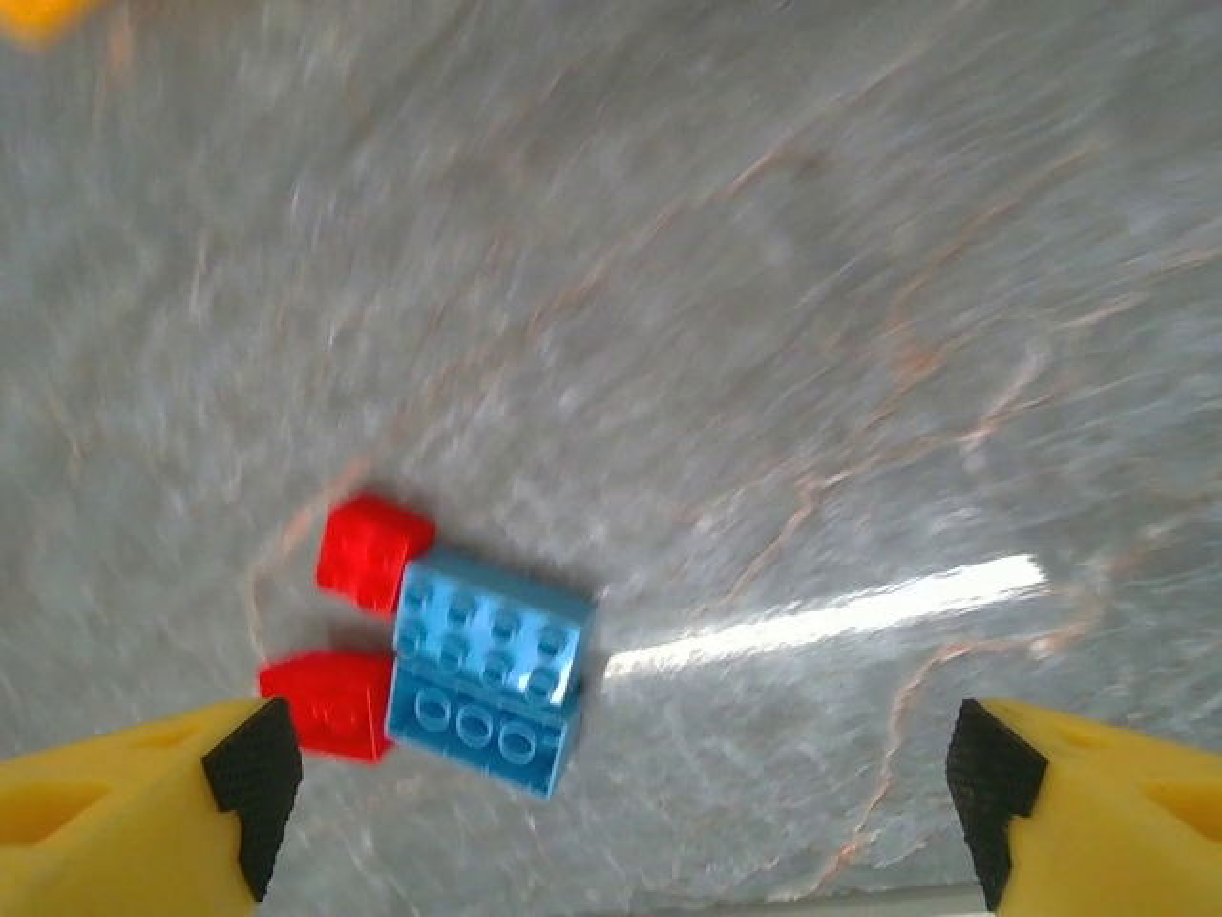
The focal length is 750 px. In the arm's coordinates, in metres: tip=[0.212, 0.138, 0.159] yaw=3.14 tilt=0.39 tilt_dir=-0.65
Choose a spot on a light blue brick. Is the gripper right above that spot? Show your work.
Light blue brick: at (503, 631)
Going straight down, the gripper lands at: (766, 466)
Offset right in the picture ≈ -0.080 m
Offset up in the picture ≈ -0.056 m
Picture right, in the arm's axes = (cos(yaw), sin(yaw)) = (cos(3.14), sin(3.14)) = (-1.000, 0.002)
Picture up, in the arm's axes = (-sin(yaw), cos(yaw)) = (-0.002, -1.000)
Move = offset right · picture right + offset up · picture up = -0.080 · (-1.000, 0.002) + (-0.056) · (-0.002, -1.000) = (0.080, 0.056) m
New position = tip + move = (0.212, 0.138) + (0.080, 0.056) = (0.292, 0.194) m
Distance to move = √(0.080² + 0.056²) = 0.098 m
Lined up (within 0.02 m)? 0.098 ≥ 0.02, so no
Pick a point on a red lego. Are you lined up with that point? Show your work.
Red lego: at (371, 535)
Going straight down, the gripper lands at: (766, 466)
Offset right in the picture ≈ -0.128 m
Offset up in the picture ≈ -0.028 m
Picture right, in the arm's axes = (cos(yaw), sin(yaw)) = (cos(3.14), sin(3.14)) = (-1.000, 0.002)
Picture up, in the arm's axes = (-sin(yaw), cos(yaw)) = (-0.002, -1.000)
Move = offset right · picture right + offset up · picture up = -0.128 · (-1.000, 0.002) + (-0.028) · (-0.002, -1.000) = (0.128, 0.028) m
New position = tip + move = (0.212, 0.138) + (0.128, 0.028) = (0.340, 0.166) m
Distance to move = √(0.128² + 0.028²) = 0.131 m
Lined up (within 0.02 m)? 0.131 ≥ 0.02, so no
